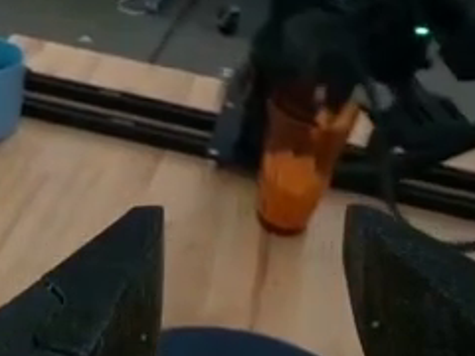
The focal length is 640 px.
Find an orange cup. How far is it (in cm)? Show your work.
Pixel: (307, 131)
Opposite edges: (261, 161), (334, 169)
Size in pixels = √((334 − 261)² + (169 − 161)²) = 73 px
True size ≈ 7.6 cm
Distance from the camera = focal length × true size / size in pixels = 640 × 7.6 / 73 = 66.6 cm
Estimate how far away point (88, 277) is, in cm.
7.6
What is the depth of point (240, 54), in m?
2.740
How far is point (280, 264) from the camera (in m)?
0.674
